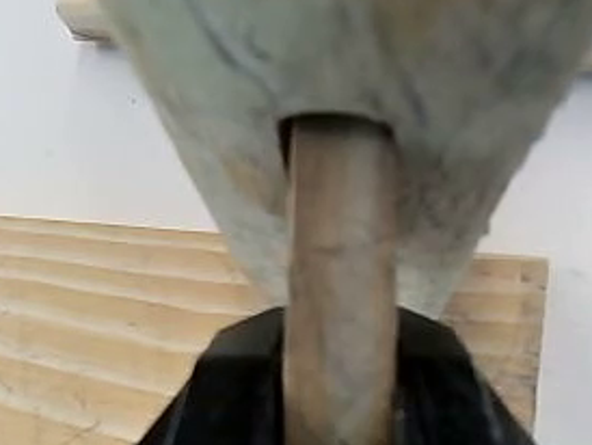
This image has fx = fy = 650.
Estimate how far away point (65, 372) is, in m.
0.164
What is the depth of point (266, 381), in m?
0.070
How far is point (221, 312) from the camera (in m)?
0.157
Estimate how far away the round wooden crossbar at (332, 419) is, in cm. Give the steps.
Real size ≈ 1.1 cm
Endpoints: (287, 419), (390, 421)
Size in pixels = √((390 − 287)² + (421 − 419)²) = 103 px
Depth = focal length × real size / size in pixels = 650 × 1.1 / 103 = 6.9 cm
